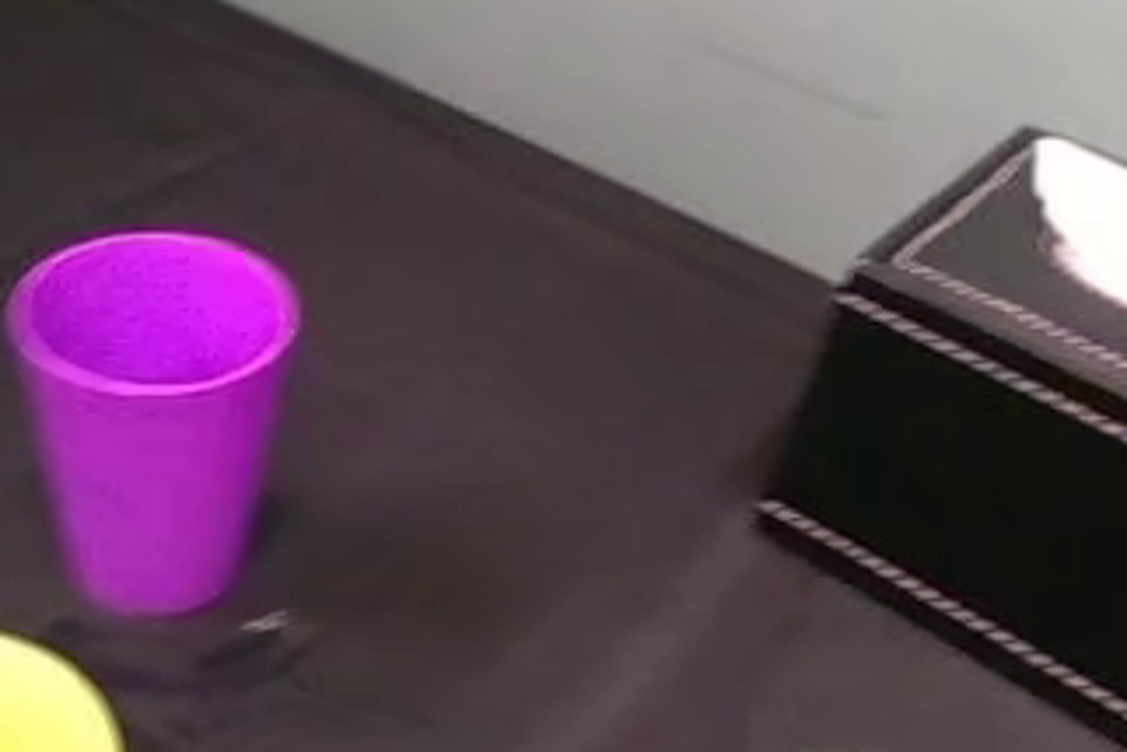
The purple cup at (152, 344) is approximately 5.6 cm in width.
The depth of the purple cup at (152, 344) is 36.1 cm.
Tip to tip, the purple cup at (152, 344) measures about 9.6 cm.
